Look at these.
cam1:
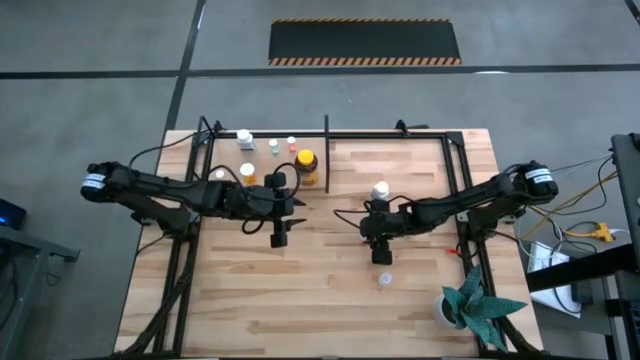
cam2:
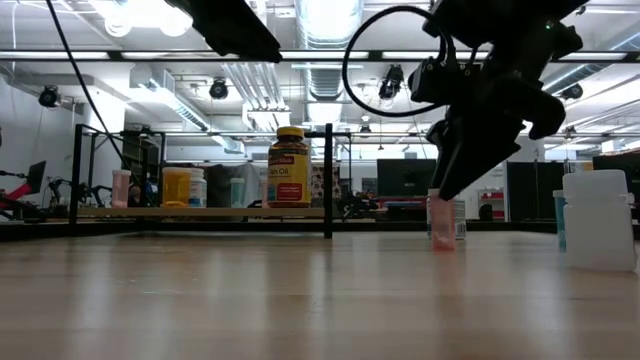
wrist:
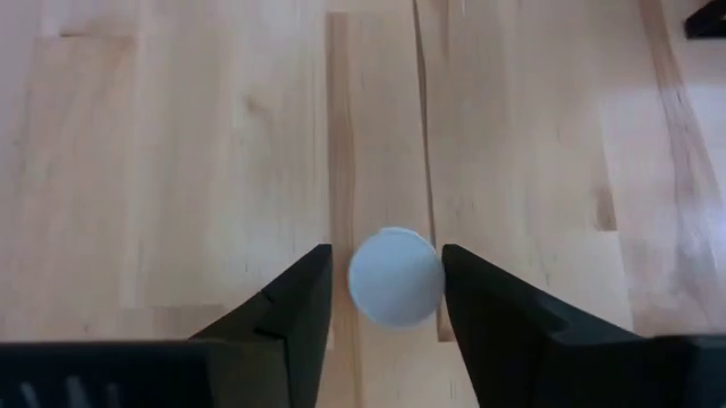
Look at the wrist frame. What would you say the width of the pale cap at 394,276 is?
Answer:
Approximately 0.026 metres
